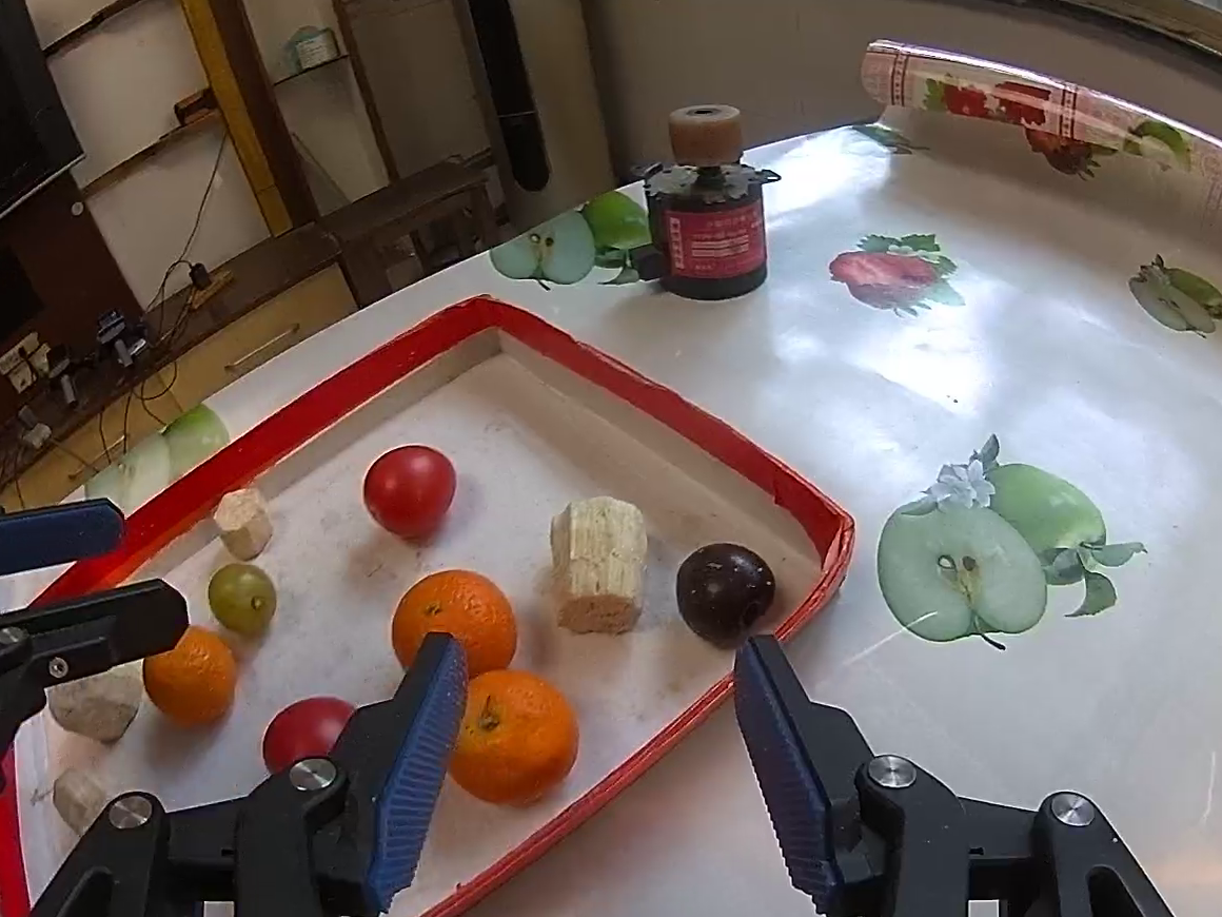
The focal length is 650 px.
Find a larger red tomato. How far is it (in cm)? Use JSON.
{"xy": [409, 489], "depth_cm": 21.6}
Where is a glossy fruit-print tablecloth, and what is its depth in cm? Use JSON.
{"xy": [1055, 347], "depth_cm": 24.3}
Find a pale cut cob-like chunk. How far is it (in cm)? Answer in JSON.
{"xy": [598, 563], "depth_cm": 17.8}
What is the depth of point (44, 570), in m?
0.245
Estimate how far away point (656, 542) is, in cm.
21.0
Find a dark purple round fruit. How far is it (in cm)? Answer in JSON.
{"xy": [725, 594], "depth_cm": 17.2}
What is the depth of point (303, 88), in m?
1.534
